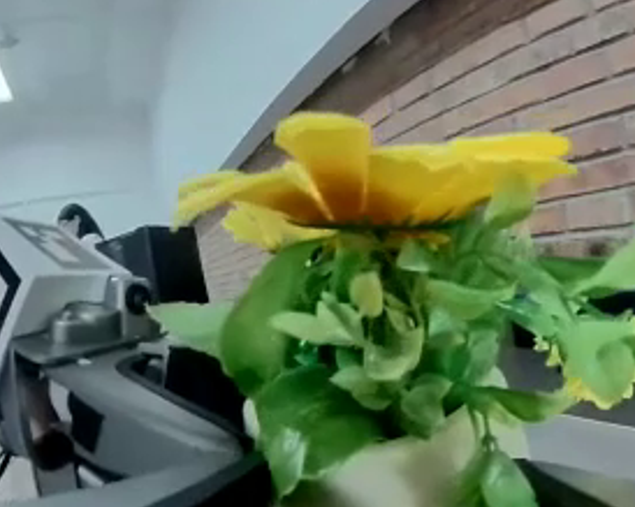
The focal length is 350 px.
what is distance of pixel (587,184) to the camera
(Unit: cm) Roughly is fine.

Approx. 46 cm

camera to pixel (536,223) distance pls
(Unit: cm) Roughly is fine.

Approx. 54 cm

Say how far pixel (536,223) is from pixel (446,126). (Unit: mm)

Approx. 284 mm

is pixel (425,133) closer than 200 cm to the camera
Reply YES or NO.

YES

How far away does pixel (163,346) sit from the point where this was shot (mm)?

Approx. 213 mm

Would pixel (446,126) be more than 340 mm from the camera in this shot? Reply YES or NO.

YES

